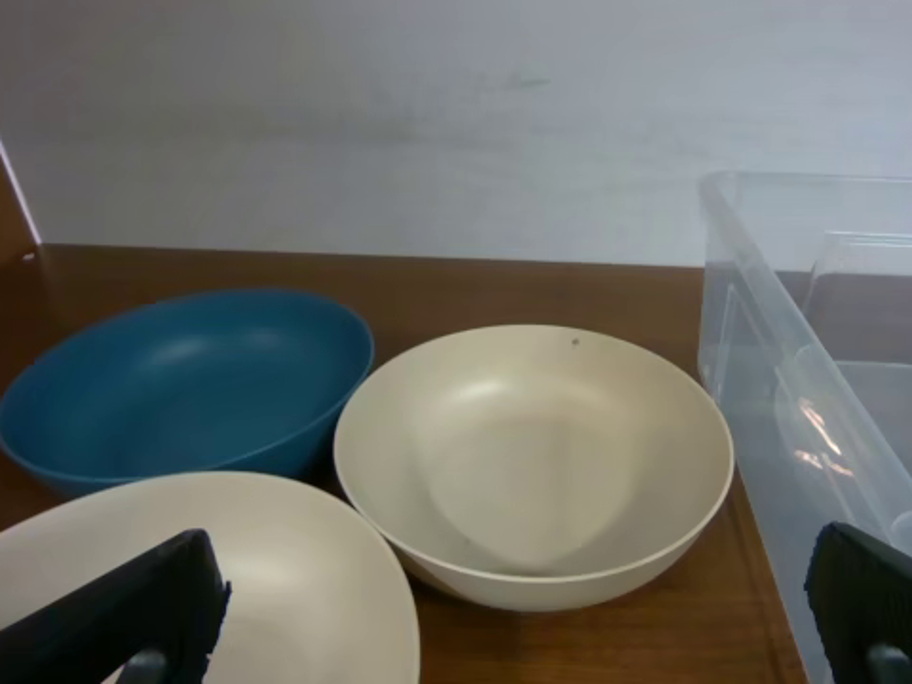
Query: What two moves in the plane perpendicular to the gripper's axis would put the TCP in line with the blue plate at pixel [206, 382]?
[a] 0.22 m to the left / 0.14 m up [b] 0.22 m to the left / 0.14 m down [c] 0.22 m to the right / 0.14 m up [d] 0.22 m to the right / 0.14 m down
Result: [b] 0.22 m to the left / 0.14 m down
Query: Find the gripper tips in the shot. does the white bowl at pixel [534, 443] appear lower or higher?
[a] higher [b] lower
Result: [a] higher
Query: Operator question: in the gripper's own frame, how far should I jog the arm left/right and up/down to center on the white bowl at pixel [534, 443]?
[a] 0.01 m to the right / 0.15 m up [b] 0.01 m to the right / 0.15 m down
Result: [b] 0.01 m to the right / 0.15 m down
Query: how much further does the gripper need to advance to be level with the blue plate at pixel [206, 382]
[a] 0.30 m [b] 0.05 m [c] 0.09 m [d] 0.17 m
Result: [a] 0.30 m
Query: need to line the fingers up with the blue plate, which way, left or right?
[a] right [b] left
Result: [b] left
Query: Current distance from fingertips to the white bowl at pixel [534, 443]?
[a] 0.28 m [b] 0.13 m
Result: [a] 0.28 m
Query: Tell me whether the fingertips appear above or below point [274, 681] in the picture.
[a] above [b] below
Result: [a] above
